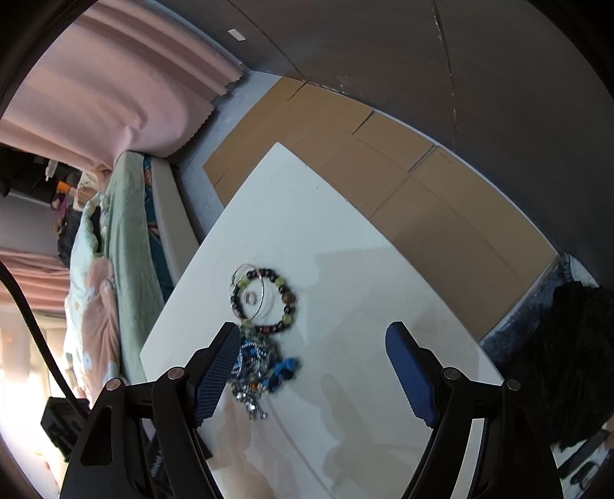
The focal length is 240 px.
**Question:** The point at <196, 366> to the point at <397, 232>, how far, in centimeters? Roughly is fine. Return JSON.
**Answer:** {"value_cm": 57}

**Question:** From where this photo was taken, how far away is the point at <196, 366>, in centimeters? Roughly is fine. Return JSON.
**Answer:** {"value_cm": 8}

**Question:** Depth comparison between the point at <343, 104> and the point at <220, 187>: which is farther? Return JSON.
**Answer:** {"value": "point at <220, 187>"}

**Question:** how far away is the point at <210, 381> from the camera in this shot
Answer in centimeters. Roughly is fine. Return JSON.
**Answer:** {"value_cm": 8}

**Question:** Say the depth of the point at <195, 114>. Answer in centimeters. Roughly is fine. Return JSON.
**Answer:** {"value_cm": 105}

**Question:** Is the point at <397, 232> less than 100 centimeters out from the lens? Return JSON.
**Answer:** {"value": true}

